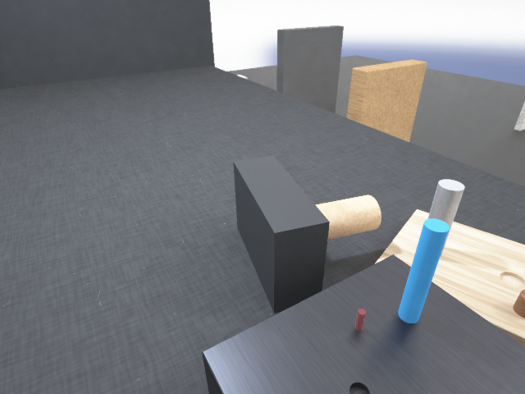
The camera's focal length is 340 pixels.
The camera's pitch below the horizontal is 31°.
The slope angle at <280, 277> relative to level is 90°.
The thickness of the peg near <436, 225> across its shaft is 1.2 cm.
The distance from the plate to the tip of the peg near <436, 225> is 6.5 cm.
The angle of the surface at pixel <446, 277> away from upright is 90°.
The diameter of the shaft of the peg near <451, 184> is 1.9 cm.
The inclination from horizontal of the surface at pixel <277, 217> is 0°.
